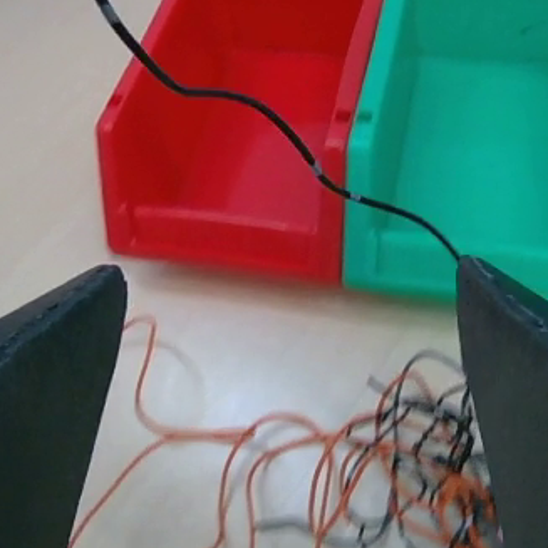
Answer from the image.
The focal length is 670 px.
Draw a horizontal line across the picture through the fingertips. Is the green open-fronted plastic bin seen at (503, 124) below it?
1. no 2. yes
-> 1
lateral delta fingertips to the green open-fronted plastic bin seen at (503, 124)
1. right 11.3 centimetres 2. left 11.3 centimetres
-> 1
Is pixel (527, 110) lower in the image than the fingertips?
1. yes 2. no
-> 2
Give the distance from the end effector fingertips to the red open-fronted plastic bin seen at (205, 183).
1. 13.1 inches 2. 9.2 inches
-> 2
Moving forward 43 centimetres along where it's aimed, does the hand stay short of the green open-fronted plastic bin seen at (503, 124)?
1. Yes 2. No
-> 2
